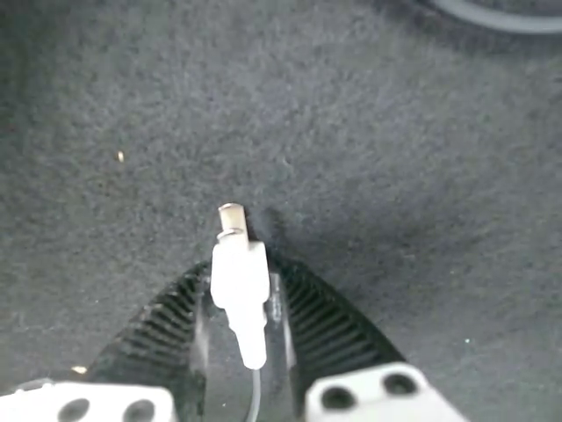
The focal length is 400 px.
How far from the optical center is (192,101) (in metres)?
0.114

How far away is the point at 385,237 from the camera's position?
13.7 centimetres

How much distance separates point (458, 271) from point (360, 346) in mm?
70

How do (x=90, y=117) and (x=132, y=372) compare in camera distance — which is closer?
(x=132, y=372)

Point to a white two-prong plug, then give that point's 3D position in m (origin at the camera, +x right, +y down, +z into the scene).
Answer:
(237,286), at (-0.011, 0.023, 0.116)

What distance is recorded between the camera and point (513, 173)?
0.401 feet

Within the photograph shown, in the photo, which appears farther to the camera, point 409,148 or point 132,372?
point 409,148

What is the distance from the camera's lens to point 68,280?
151mm

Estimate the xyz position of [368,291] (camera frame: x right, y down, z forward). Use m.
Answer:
(0.034, 0.032, 0.149)

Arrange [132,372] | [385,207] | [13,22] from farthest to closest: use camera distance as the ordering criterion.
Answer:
[385,207], [13,22], [132,372]

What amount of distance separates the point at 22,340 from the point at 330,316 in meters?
0.143

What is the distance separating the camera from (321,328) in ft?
0.314

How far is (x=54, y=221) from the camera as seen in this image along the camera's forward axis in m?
0.138

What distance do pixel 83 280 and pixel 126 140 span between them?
0.062m

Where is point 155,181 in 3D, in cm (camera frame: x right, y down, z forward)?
(-3.9, -0.8, 12.8)

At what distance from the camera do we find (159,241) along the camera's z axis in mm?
139

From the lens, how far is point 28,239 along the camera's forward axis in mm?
143

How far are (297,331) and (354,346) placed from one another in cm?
1.4
